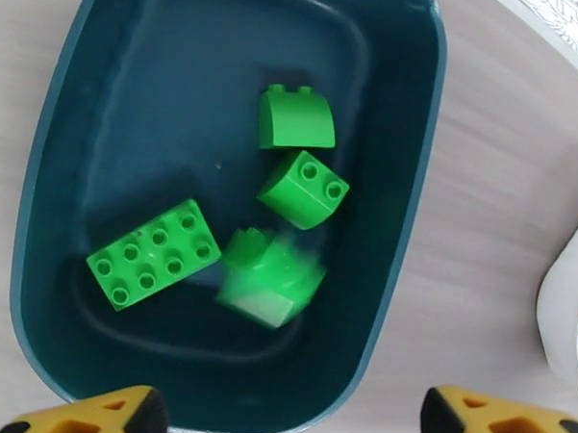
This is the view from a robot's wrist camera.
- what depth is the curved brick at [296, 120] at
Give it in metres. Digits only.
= 0.189
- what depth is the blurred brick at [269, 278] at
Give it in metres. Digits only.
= 0.195
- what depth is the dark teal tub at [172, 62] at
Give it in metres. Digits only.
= 0.193
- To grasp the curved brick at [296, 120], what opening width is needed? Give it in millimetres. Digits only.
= 37
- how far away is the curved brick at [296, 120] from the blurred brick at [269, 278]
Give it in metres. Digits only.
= 0.077
